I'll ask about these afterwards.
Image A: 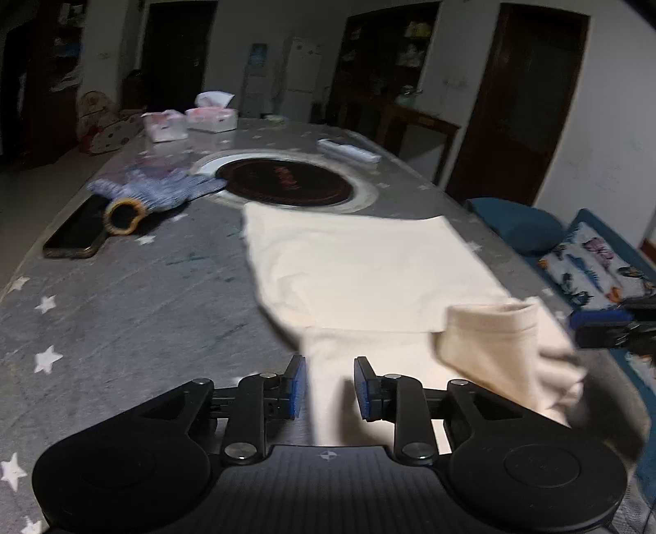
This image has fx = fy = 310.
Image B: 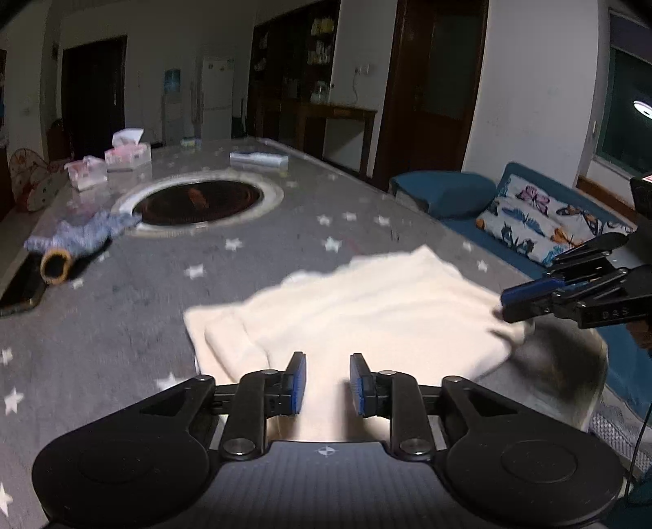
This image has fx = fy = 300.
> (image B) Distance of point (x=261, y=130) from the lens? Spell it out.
two hundred fifty-six centimetres
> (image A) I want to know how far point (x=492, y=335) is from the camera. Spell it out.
eighteen centimetres
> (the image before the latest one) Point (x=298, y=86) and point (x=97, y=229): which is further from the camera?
point (x=298, y=86)
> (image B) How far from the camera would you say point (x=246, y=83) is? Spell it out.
three hundred ninety-seven centimetres
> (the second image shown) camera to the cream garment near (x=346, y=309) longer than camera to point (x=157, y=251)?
nope
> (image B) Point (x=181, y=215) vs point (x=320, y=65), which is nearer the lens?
point (x=181, y=215)
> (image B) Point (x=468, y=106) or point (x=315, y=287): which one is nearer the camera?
point (x=315, y=287)
